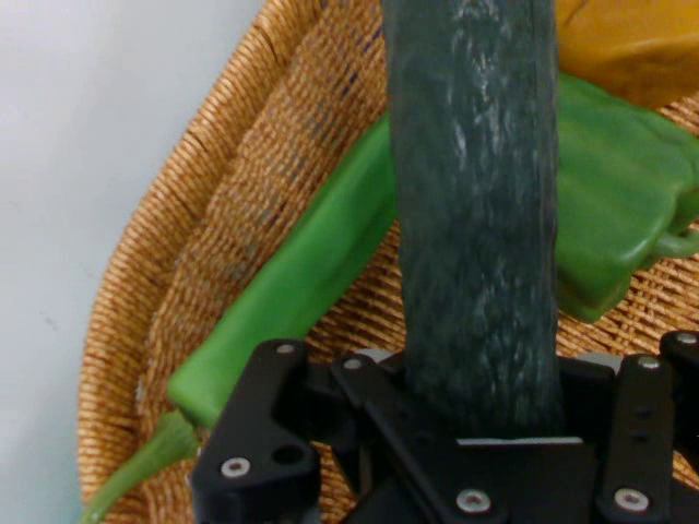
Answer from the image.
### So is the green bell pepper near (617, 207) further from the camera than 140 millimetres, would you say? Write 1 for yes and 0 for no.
1

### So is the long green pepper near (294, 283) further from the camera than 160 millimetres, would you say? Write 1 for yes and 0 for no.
1

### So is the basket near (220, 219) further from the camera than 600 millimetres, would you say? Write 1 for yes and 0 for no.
0

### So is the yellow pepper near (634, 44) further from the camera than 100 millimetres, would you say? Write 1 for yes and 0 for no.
1

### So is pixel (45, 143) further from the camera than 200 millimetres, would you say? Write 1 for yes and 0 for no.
1

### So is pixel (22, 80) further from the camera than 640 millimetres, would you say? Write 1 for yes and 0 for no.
0

